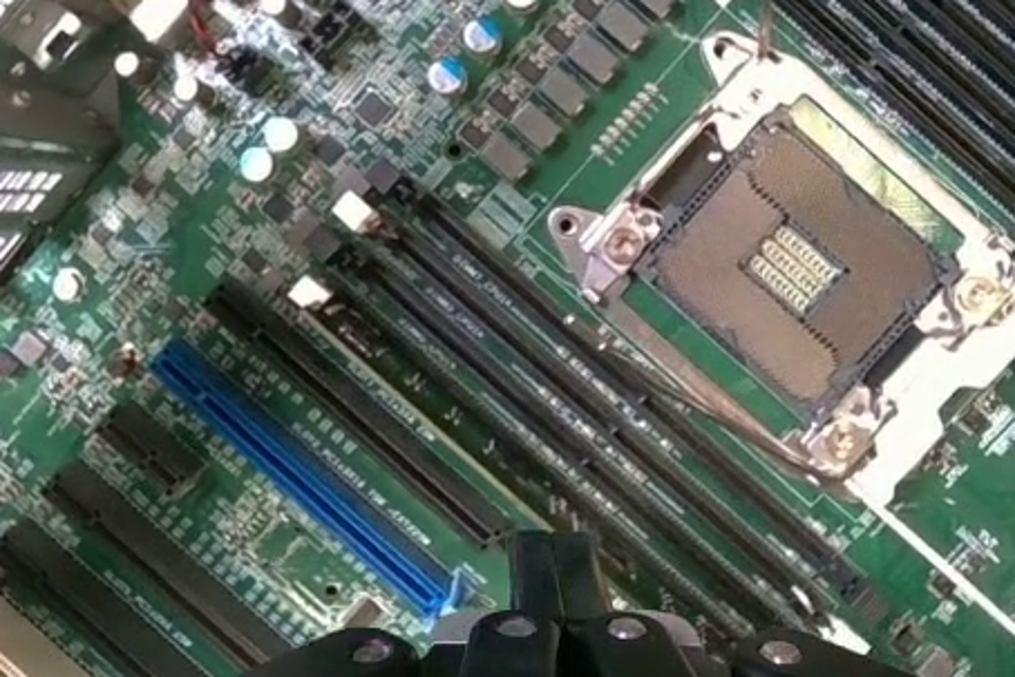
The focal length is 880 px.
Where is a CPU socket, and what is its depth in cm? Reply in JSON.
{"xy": [790, 262], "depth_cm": 21.2}
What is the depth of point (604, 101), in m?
0.213
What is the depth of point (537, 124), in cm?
20.7
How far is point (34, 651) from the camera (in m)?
0.214
